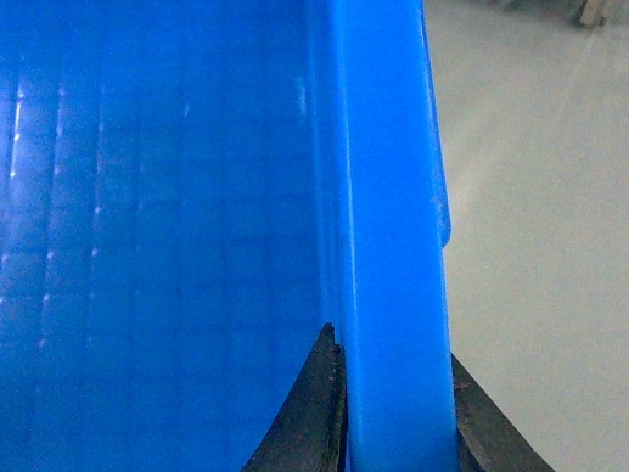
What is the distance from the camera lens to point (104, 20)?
10.33 inches

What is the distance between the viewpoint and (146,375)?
0.224m

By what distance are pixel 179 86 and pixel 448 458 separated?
9.13 inches

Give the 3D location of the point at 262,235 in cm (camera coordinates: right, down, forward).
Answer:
(-2.5, 0.0, 23.8)

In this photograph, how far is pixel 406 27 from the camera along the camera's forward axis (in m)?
0.087

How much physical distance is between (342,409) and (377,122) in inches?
1.85

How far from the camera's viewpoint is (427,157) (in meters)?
0.081

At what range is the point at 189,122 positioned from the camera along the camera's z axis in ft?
0.822

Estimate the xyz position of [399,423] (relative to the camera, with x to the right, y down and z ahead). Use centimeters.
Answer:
(1.3, 2.8, 7.3)

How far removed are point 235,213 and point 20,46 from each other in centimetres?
15.0

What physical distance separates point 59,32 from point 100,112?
2.10 inches

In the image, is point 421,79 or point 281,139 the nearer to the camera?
point 421,79

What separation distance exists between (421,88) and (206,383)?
0.591 ft

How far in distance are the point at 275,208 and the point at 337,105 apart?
0.159 meters

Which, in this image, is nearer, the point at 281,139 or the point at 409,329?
the point at 409,329

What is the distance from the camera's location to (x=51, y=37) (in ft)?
0.865

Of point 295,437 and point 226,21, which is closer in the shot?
point 295,437

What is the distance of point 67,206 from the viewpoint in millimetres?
243

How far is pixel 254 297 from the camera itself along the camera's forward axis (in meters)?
0.232

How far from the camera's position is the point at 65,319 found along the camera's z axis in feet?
0.760

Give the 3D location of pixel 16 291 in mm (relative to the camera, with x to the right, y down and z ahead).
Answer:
(-139, 26, 236)
